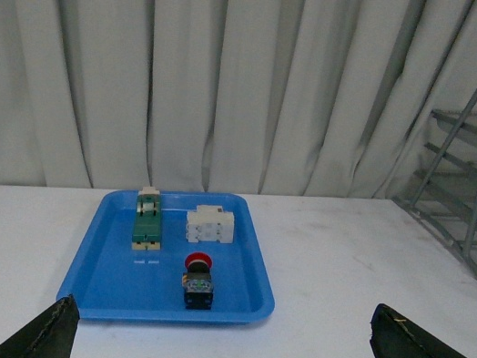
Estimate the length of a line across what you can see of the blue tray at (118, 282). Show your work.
True size ≈ 26.1 cm
Opposite edges: (77, 254), (262, 259)
Apparent size = √((262 − 77)² + (259 − 254)²) = 185 px
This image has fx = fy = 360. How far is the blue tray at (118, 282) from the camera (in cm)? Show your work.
Distance = focal length × true size / apparent size = 360 × 26.1 / 185 = 50.8 cm
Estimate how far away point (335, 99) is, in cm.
64.3
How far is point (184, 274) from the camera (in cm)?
47.9
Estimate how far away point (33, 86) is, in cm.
63.3
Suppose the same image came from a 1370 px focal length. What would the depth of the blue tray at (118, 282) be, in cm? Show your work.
Distance = focal length × true size / apparent size = 1370 × 26.1 / 185 = 193.3 cm
